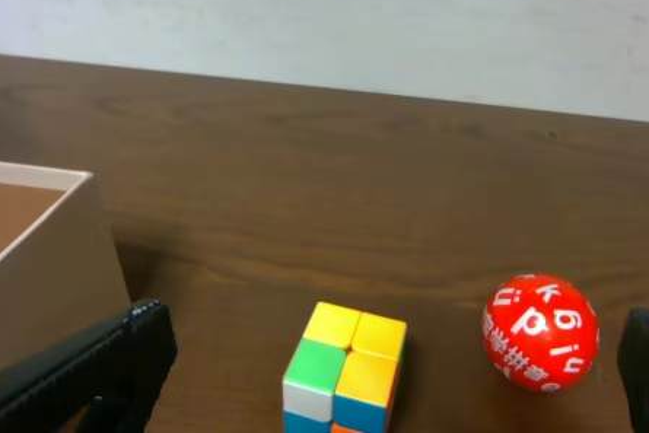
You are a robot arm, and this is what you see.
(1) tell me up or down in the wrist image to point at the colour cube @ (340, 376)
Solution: down
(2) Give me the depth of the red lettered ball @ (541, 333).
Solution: approx. 241mm
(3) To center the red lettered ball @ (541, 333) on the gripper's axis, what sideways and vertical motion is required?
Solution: 77mm right and 105mm down
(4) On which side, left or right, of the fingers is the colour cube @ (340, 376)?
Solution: left
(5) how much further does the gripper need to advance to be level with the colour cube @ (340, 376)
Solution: approx. 83mm
